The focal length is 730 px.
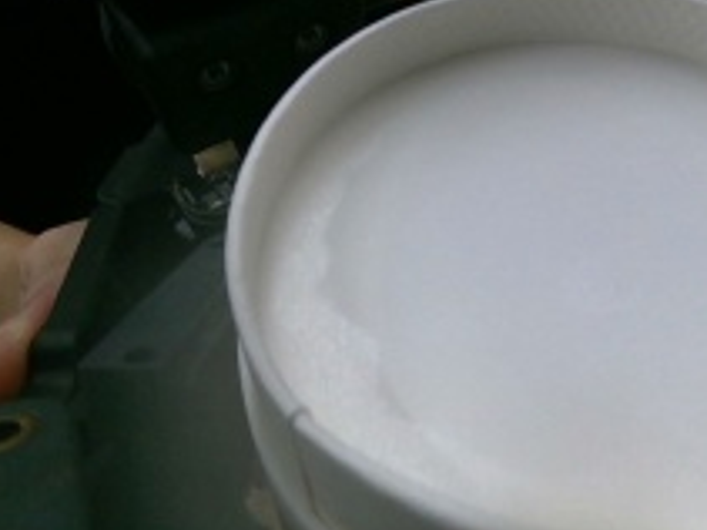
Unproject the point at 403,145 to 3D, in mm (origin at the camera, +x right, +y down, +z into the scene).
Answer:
(6, -13, 81)

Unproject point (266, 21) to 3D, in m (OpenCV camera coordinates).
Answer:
(-0.016, -0.047, 0.143)

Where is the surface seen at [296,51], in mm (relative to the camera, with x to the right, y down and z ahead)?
(-11, -43, 150)

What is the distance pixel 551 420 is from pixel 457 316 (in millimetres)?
13

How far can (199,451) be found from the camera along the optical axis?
0.07 metres

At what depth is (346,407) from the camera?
6.5cm

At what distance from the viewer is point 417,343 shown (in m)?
0.07

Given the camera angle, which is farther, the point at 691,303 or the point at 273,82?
the point at 273,82

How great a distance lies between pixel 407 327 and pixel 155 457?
0.03 meters

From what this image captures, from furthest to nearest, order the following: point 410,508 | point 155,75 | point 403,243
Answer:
point 155,75
point 403,243
point 410,508

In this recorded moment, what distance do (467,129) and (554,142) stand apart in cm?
1.0

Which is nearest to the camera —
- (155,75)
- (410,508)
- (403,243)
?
(410,508)

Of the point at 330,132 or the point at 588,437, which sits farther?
the point at 330,132

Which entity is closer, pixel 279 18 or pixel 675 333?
pixel 675 333

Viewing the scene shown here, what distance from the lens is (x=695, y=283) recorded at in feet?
0.23

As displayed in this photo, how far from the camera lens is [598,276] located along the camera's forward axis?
7.1 cm

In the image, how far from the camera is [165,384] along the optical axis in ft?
0.23

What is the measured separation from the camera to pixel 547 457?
0.06m

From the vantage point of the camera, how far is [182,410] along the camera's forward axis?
7.2cm

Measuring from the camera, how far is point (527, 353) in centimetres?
6.7

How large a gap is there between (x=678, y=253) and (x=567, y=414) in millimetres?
22
